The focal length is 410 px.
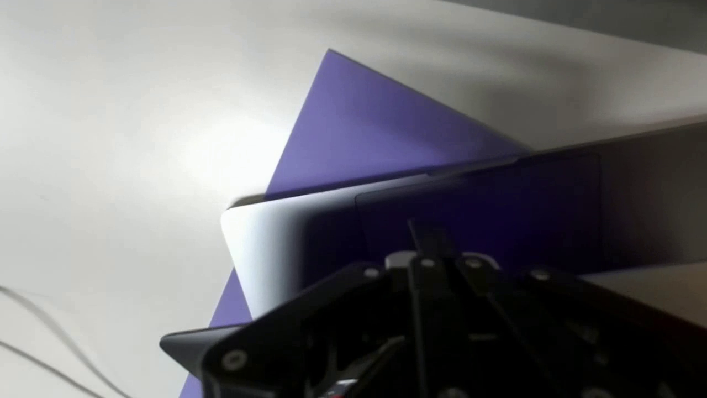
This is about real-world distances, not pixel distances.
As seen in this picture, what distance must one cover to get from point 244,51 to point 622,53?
20.0 cm

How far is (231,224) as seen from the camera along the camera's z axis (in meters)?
0.252

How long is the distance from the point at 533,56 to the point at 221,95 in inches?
6.76

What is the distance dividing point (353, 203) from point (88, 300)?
0.204 meters

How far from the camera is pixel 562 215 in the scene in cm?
22.8

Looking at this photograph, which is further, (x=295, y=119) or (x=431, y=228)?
(x=295, y=119)

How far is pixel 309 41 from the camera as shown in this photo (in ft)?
0.715

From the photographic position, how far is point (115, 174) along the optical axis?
0.250 metres

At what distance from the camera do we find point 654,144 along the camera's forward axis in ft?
0.706

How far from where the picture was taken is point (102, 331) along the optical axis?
0.967 ft

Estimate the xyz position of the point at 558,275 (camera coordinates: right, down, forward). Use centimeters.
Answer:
(6.0, 2.2, 12.0)

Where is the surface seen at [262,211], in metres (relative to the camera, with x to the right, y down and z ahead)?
(-0.057, 0.006, 0.246)

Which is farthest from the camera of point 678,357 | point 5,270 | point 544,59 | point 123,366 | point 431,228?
point 123,366

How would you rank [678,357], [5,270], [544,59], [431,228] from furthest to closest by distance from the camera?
[5,270] > [544,59] > [431,228] > [678,357]

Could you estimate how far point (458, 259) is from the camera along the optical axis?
0.432ft

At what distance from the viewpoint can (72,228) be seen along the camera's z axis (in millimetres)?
265

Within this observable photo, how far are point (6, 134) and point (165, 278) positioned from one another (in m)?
0.127

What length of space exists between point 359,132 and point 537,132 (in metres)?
0.100

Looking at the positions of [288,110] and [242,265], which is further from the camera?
[242,265]

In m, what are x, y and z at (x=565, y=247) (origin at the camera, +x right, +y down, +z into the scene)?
(0.121, 0.027, 0.233)

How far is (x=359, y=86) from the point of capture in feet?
0.737

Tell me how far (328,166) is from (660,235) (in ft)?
0.629

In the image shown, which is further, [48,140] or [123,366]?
[123,366]
